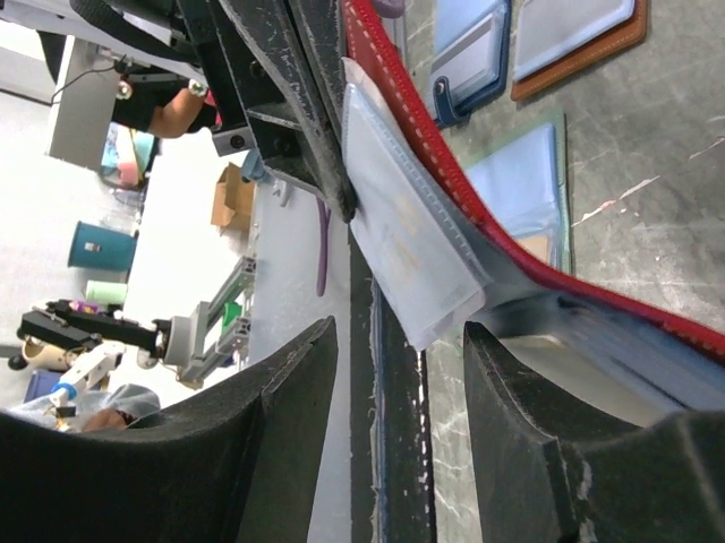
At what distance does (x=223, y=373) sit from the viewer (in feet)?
3.578

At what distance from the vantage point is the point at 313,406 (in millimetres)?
115

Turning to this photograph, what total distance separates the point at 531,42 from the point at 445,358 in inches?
9.50

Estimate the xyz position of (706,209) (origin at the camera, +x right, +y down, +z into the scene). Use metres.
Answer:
(0.163, -0.029, 0.216)

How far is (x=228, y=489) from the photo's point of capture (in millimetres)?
66

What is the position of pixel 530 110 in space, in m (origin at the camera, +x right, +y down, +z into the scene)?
(0.122, -0.117, 0.343)

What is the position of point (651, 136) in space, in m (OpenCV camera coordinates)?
(0.157, -0.073, 0.249)

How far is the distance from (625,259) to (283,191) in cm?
64.1

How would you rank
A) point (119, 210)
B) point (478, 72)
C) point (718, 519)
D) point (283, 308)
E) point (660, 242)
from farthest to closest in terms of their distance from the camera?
point (119, 210), point (283, 308), point (478, 72), point (660, 242), point (718, 519)

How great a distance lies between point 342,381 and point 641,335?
1.402 ft

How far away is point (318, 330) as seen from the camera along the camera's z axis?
0.134m

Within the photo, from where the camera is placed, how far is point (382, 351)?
45.8 centimetres

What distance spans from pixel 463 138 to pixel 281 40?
0.281 metres

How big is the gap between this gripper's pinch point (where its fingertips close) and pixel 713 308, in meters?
0.157

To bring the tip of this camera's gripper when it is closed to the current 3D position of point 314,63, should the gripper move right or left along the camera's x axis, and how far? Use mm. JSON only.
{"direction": "left", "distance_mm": 26}

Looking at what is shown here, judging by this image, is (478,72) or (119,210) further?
(119,210)

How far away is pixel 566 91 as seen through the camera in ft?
1.029

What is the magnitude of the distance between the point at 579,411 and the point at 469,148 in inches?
13.98

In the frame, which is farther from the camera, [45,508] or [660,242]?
[660,242]

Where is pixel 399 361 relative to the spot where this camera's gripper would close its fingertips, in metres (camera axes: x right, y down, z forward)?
(0.022, 0.061, 0.280)

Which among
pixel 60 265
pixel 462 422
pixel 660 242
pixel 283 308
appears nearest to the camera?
pixel 660 242

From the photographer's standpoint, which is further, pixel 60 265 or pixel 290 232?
pixel 60 265

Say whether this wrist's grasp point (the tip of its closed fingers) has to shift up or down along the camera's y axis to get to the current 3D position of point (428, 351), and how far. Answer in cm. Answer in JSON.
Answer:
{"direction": "down", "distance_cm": 4.7}

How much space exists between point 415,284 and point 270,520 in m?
0.064

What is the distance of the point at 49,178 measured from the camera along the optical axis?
273.0 centimetres

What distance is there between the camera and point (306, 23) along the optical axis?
0.160 m

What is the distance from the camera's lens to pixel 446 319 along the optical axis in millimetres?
118
